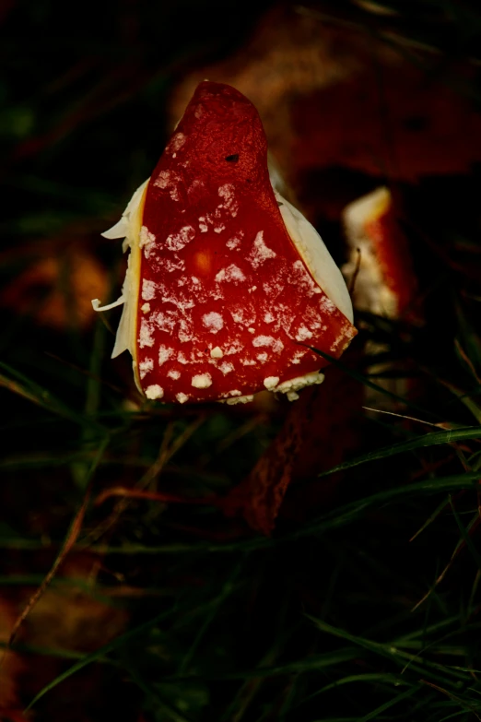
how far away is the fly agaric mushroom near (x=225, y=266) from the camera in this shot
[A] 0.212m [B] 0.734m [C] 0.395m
[A]
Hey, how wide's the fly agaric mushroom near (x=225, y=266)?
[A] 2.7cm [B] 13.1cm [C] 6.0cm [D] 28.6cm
[C]
